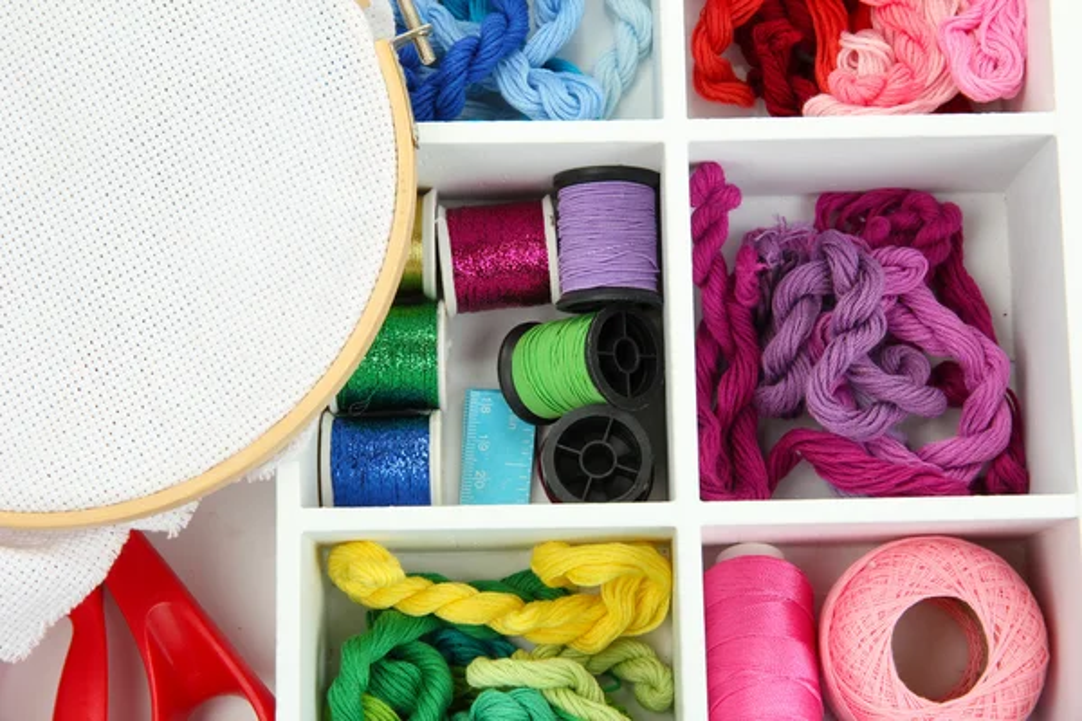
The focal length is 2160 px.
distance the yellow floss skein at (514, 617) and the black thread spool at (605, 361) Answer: 6.6 cm
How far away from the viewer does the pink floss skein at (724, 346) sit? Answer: 53.2 cm
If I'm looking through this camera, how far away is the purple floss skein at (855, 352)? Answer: 51.8 cm
